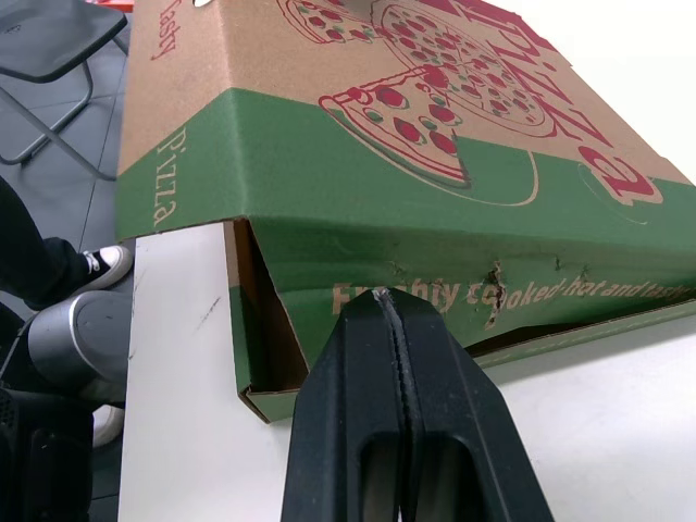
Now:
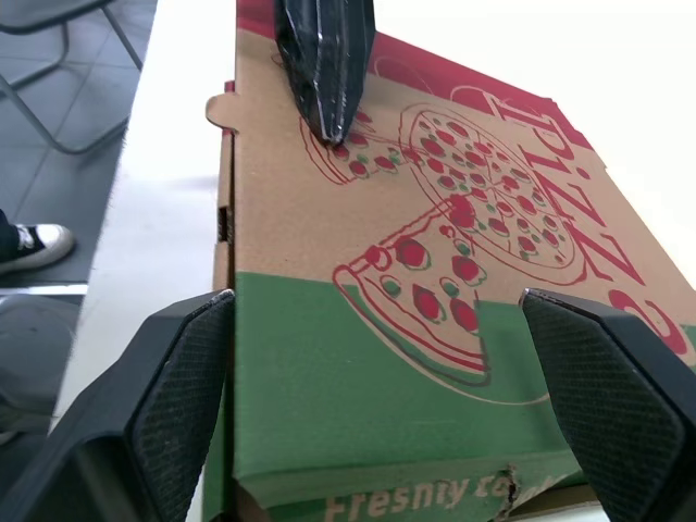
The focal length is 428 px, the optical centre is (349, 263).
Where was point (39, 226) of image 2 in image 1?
[102, 250]
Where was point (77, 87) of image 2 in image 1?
[108, 118]
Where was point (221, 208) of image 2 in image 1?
moved
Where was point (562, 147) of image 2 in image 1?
[528, 46]
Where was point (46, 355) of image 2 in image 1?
[121, 336]
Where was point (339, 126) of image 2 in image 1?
moved
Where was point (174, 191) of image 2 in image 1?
hidden
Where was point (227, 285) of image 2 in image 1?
moved
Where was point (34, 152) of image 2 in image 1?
[83, 186]
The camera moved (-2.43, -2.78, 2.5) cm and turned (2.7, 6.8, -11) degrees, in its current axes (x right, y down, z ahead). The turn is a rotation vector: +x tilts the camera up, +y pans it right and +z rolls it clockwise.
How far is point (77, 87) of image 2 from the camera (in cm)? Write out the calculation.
Same point in image 1: (108, 118)
Lens distortion: small
With the camera's turn undone = (108, 118) rotated by (-2.7, -6.8, 11) degrees = (75, 80)
Parallax in y = 80 - 87 = -7 px, too small to triangulate
Depth by eye ~ 111.4 cm
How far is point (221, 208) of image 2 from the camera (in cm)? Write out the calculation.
Same point in image 1: it moved, so can't triangulate
Depth by eye ~ 12.2 cm
